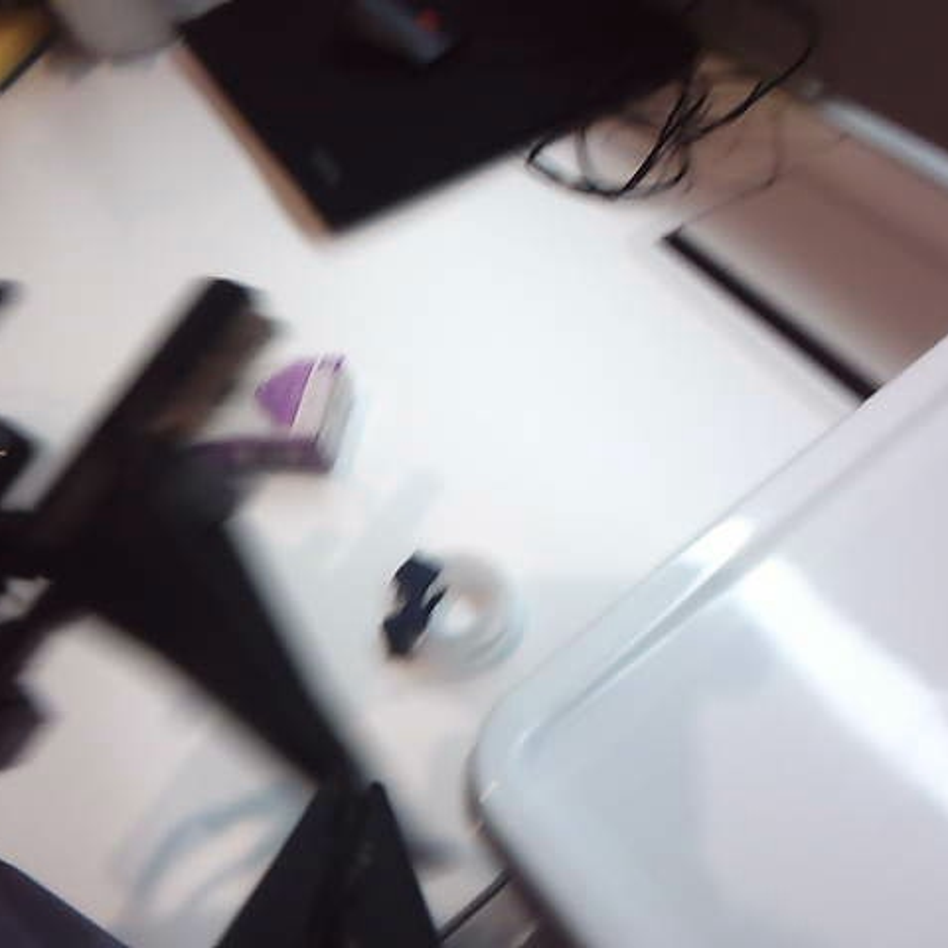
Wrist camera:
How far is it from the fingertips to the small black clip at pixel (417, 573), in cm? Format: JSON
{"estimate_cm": 27.5}
